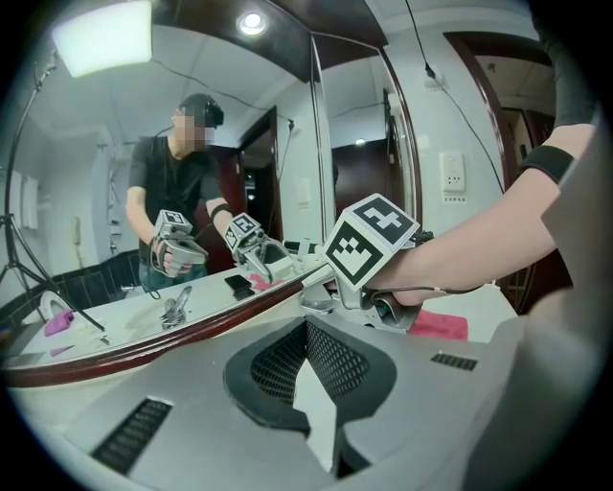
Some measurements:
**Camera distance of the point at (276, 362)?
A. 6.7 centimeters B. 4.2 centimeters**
A.

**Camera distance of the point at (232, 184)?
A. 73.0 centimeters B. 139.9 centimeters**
B.

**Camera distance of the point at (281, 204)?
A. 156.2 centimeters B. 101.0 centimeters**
B.

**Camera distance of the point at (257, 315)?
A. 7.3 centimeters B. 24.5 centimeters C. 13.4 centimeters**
B.

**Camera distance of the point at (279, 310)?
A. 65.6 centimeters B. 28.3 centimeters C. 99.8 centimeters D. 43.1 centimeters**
B.

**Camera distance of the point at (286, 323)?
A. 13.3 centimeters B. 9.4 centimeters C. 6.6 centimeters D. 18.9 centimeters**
B.

